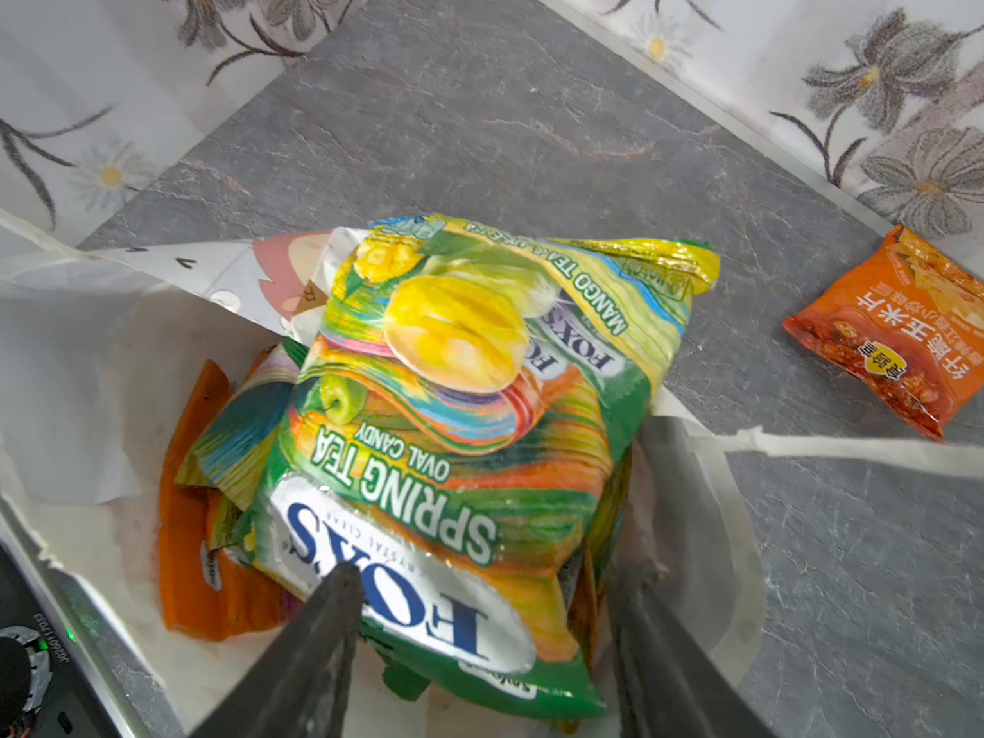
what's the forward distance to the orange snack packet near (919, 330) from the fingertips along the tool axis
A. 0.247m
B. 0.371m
A

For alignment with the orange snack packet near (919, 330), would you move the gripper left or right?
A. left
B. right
B

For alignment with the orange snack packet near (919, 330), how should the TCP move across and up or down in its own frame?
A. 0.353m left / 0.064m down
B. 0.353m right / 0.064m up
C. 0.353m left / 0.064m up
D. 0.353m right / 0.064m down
D

